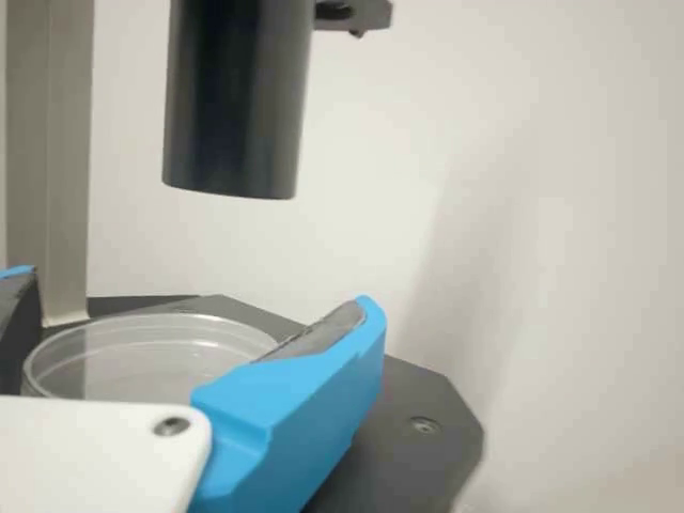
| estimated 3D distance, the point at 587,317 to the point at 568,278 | 2.8 cm |
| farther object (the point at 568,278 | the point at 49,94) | The point at 568,278 |
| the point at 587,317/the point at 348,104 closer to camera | The point at 587,317 |
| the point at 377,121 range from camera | 35.8 cm |
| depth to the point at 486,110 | 32.2 cm |
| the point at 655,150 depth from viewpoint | 27.9 cm |
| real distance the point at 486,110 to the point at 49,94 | 25.8 cm |
